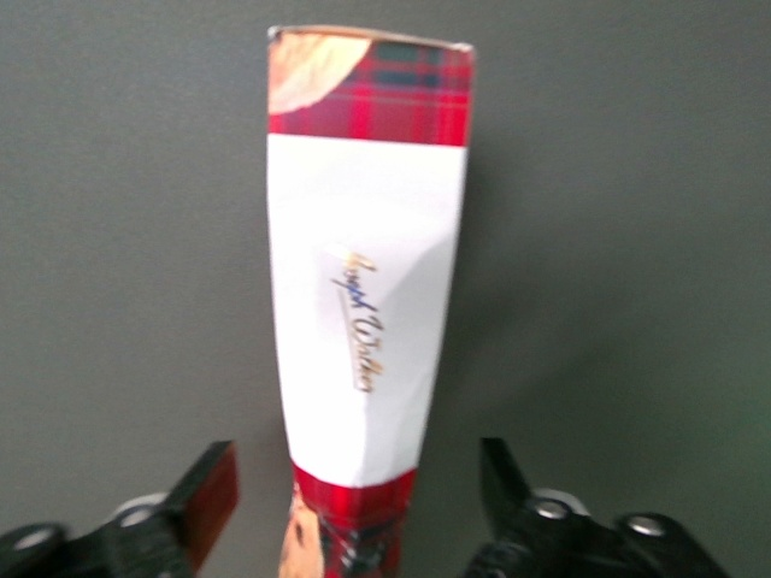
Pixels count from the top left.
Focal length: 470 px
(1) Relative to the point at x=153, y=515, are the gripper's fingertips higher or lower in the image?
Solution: In the image, the gripper's fingertips appear higher than the point at x=153, y=515.
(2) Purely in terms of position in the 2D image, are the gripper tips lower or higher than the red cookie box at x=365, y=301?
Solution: In the 2D image, the gripper tips appear lower than the red cookie box at x=365, y=301.
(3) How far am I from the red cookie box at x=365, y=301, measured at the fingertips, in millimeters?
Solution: The gap is 78 mm.
